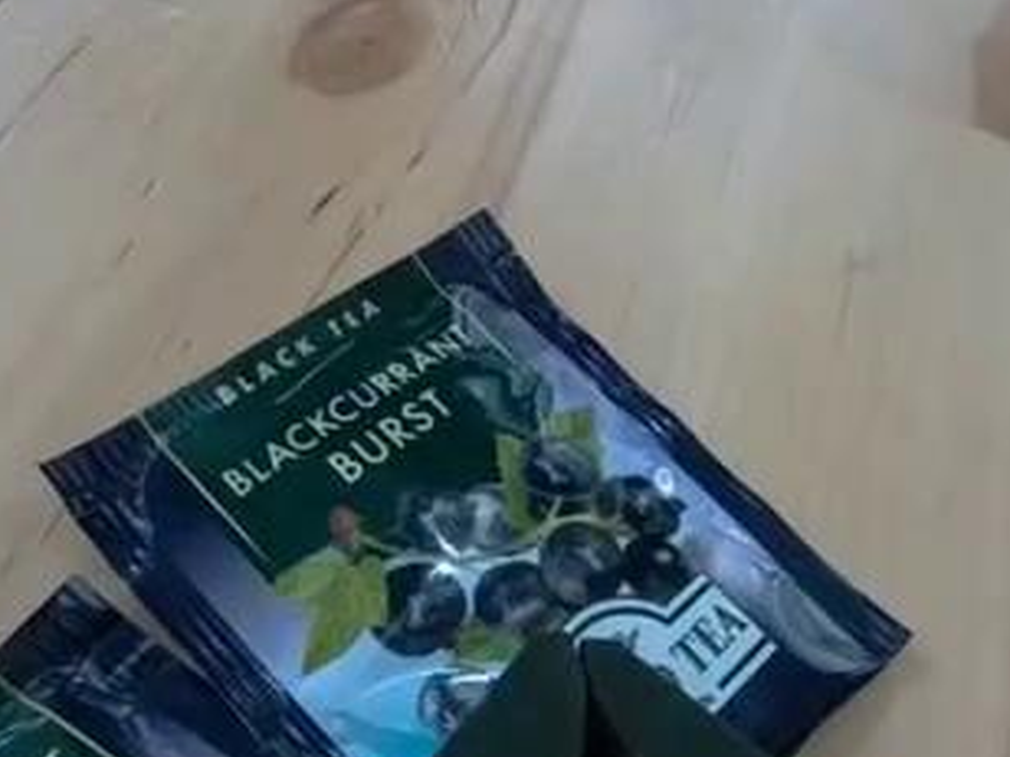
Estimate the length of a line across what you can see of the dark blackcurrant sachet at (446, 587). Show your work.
Physical size ≈ 4.8 cm
Edge pixels: (253, 734), (671, 416)
Size in the image = √((671 − 253)² + (734 − 416)²) = 525 px
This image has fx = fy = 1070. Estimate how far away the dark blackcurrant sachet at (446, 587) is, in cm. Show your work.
Distance from the camera = focal length × physical size ÷ size in the image = 1070 × 4.8 ÷ 525 = 9.8 cm
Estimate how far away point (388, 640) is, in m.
0.089
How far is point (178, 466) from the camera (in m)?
0.092
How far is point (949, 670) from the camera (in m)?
0.092
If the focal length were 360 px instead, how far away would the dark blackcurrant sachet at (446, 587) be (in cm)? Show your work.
Distance from the camera = focal length × physical size ÷ size in the image = 360 × 4.8 ÷ 525 = 3.3 cm
